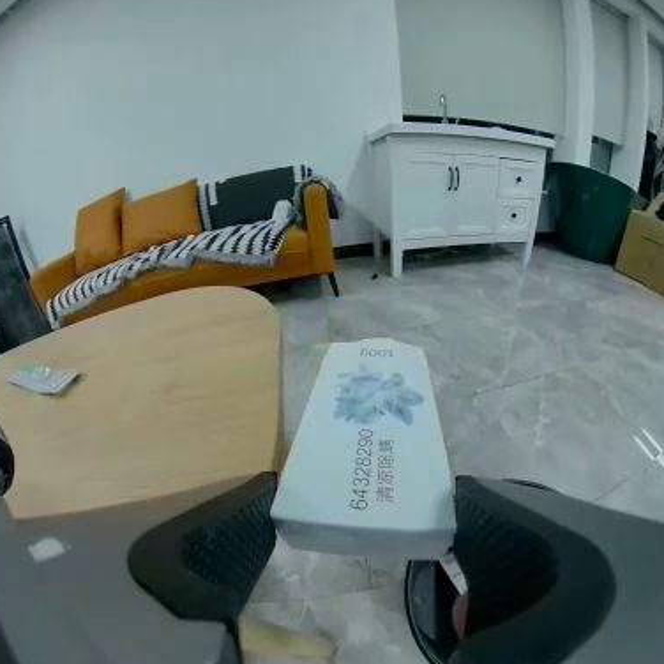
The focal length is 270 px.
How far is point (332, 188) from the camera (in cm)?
107.8
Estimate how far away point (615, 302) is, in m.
1.158
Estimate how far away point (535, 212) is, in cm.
142.3
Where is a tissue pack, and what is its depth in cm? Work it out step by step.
Position in the image: (362, 437)
Opposite edges: (294, 448), (445, 448)
Span in pixels = 445 - 294 = 151 px
Physical span ≈ 6.0 cm
Depth = focal length × physical span / span in pixels = 270 × 6.0 / 151 = 10.7 cm
